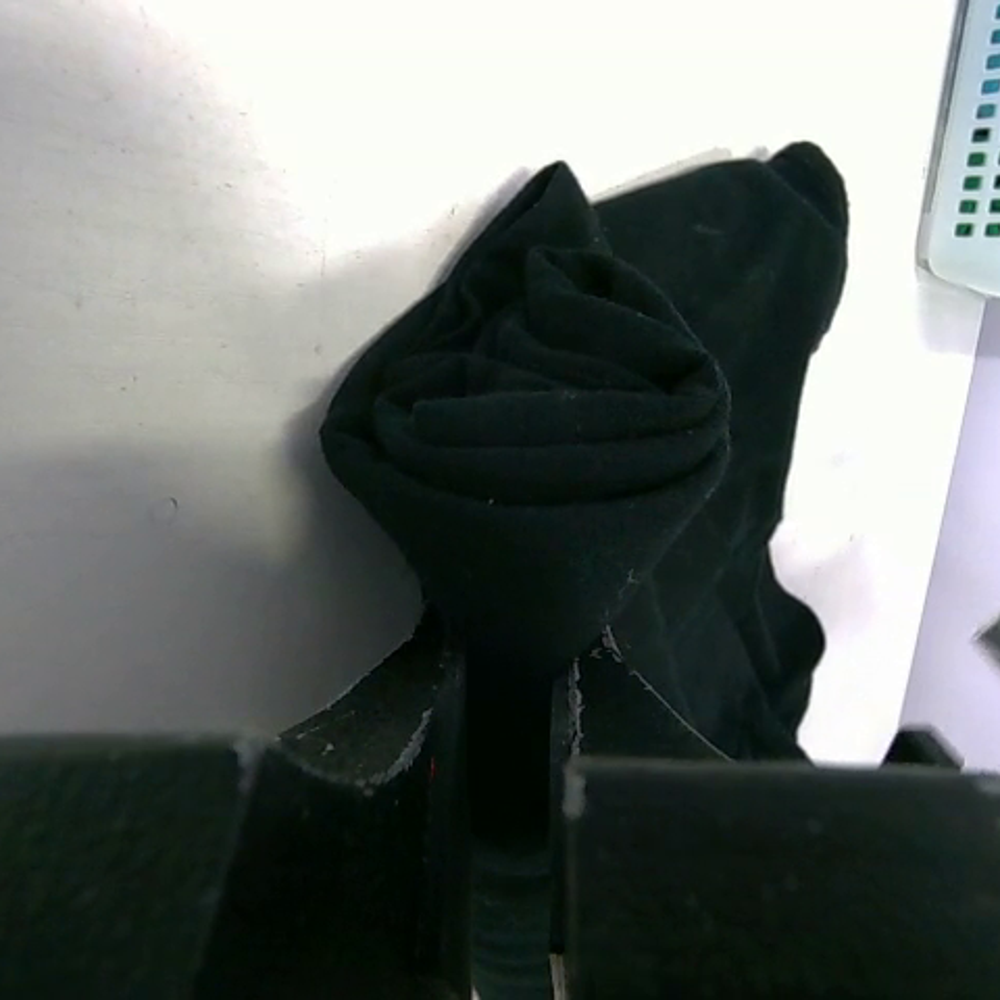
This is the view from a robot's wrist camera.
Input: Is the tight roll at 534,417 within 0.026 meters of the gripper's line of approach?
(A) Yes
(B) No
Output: (B) No
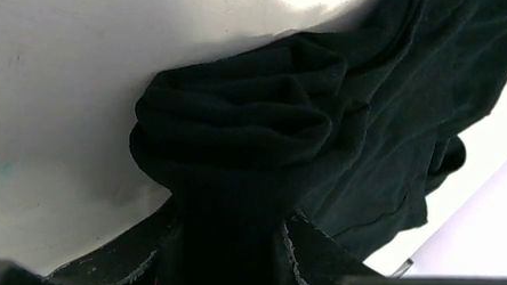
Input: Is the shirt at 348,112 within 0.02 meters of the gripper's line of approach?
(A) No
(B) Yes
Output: (A) No
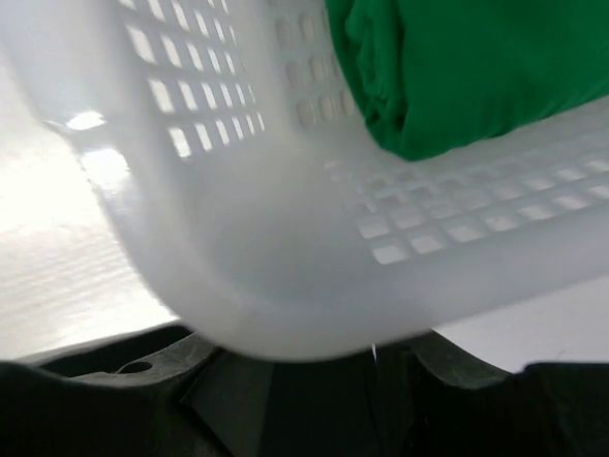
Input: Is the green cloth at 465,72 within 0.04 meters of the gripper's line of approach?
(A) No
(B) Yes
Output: (A) No
